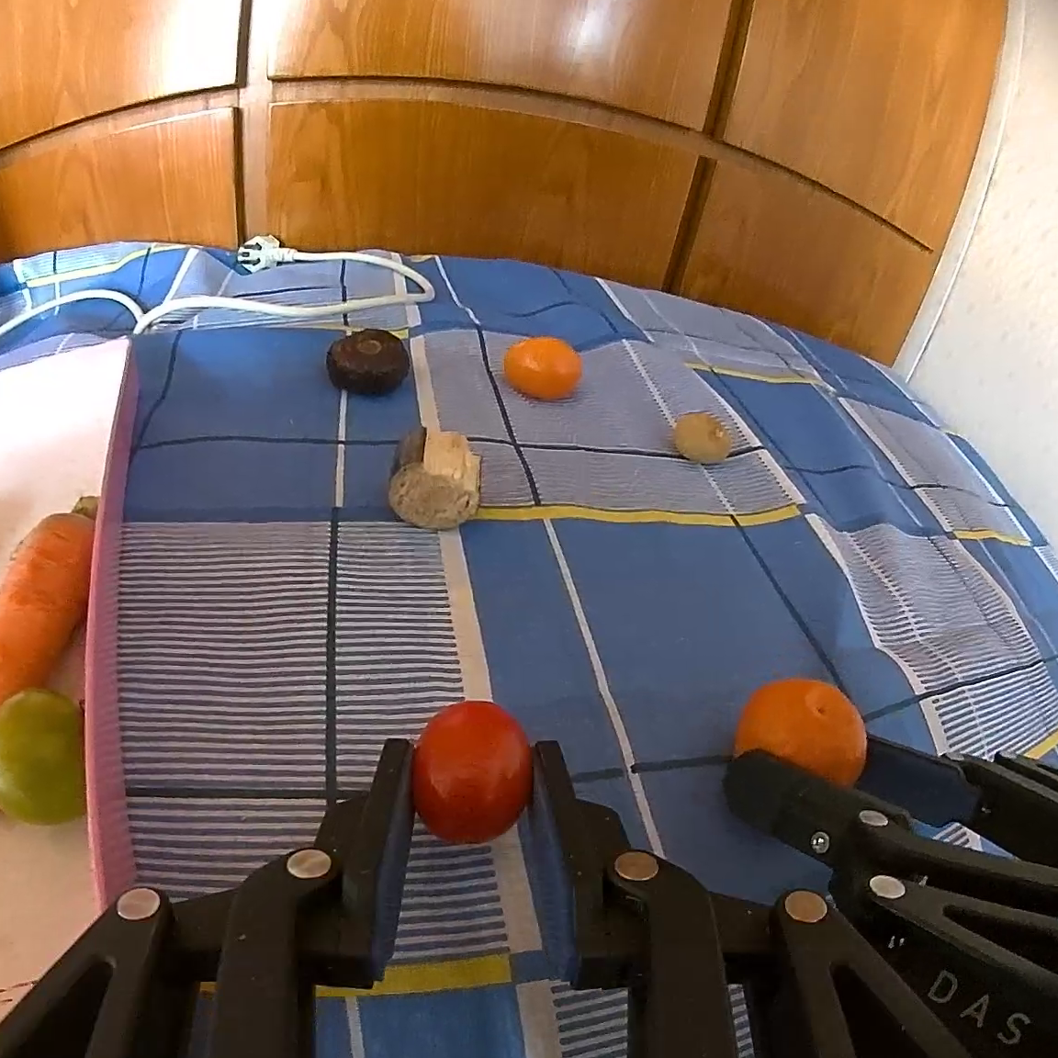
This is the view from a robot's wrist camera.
**If a lamp at the camera lit two equally pale objects, which would get less light, the kiwi or the green fruit at pixel (35, 768)?**
the kiwi

**If the goal is to get the kiwi farther from the photo's vertical midline, should I tap its left or right side?**
left

**Hit the kiwi sideways toward the farthest side edge of the frame. Which way is that, right or left?**
left

**If objects were handed over in order from the top of the image to the bottom, which of the pale chunk or the green fruit at pixel (35, 768) would be handed over first?**
the pale chunk

**When the green fruit at pixel (35, 768) is pulled away from the red tomato at pixel (471, 768), which side of the green fruit at pixel (35, 768) goes first, left or right?**
left

**Suppose this photo were printed on window glass so it reads correctly from indoors. Seen from outdoors, is the carrot to the left or right of the red tomato at pixel (471, 768)?**
right

